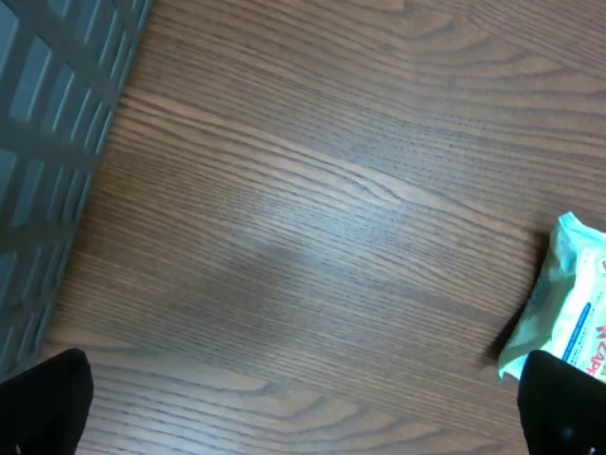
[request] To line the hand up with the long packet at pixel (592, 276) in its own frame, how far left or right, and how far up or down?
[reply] right: 198mm, down: 77mm
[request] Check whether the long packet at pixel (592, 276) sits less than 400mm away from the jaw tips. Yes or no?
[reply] yes
